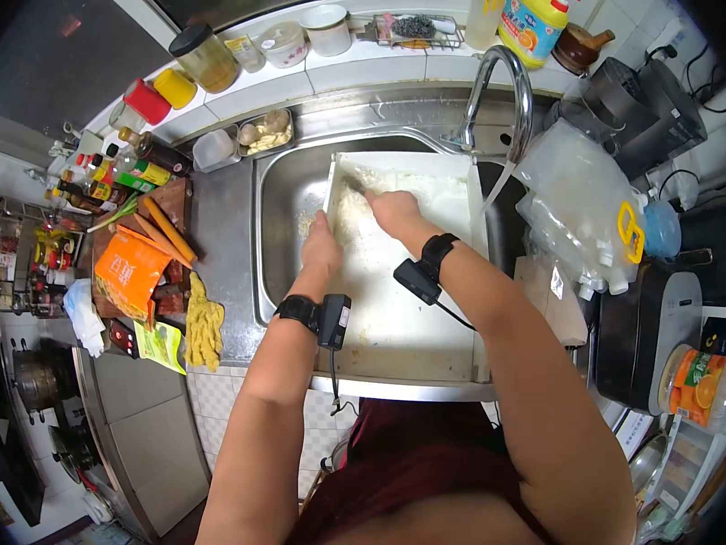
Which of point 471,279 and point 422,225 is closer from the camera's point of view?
point 471,279

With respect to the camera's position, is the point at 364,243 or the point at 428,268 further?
the point at 364,243

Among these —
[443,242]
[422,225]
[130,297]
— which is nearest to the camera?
[443,242]

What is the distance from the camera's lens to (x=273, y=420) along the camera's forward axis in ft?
0.809

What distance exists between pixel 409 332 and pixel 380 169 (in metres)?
0.350

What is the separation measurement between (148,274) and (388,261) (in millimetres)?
565

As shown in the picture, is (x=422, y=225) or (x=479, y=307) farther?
(x=422, y=225)

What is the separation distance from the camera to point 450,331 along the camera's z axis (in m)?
0.487

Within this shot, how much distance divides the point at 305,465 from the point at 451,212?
21.17 inches

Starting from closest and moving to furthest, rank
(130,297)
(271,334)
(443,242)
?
(271,334), (443,242), (130,297)

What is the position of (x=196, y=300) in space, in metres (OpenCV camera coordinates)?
(-0.379, 0.063, 0.556)

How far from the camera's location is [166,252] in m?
0.548

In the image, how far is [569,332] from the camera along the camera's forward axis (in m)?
0.471

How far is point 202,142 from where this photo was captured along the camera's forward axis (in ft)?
1.726

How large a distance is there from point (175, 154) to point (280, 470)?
72.0cm

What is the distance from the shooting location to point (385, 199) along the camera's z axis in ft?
1.550

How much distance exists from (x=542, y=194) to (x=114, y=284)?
99.7 centimetres

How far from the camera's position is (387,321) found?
0.508 m

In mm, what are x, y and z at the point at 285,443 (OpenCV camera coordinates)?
(-78, 174, 239)

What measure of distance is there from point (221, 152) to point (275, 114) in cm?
15.6

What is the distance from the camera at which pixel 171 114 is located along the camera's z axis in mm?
495

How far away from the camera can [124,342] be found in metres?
0.602

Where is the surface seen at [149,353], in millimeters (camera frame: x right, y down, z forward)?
(-588, 222, 584)
